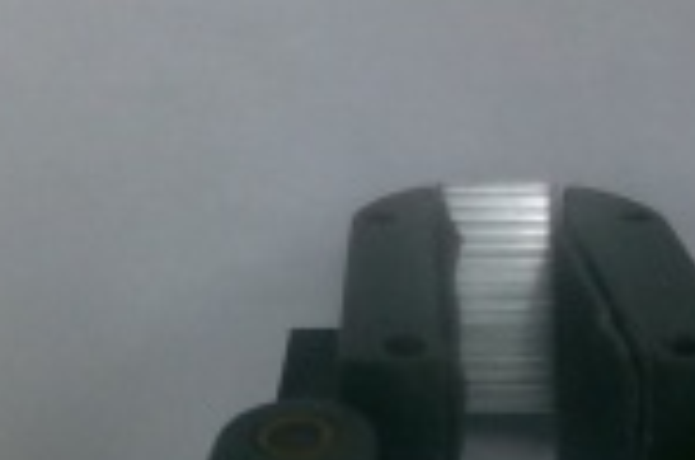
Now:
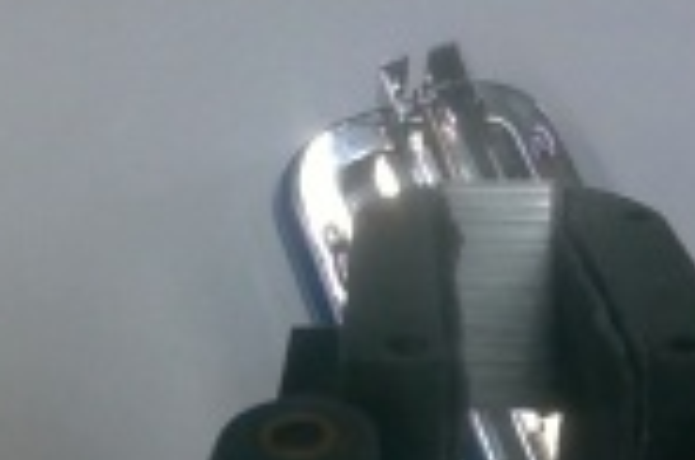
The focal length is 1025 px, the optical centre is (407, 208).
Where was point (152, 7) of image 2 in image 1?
out of view
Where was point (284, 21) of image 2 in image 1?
out of view
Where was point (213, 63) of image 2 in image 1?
out of view
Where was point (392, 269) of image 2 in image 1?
on the gripper
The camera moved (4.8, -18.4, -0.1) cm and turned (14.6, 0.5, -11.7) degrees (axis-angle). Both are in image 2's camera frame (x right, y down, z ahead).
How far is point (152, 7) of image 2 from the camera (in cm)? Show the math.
Match in image 1: out of view, so can't triangulate
Estimated depth: about 22.3 cm
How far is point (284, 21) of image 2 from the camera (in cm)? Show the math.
Match in image 1: out of view, so can't triangulate
Estimated depth: about 22.3 cm
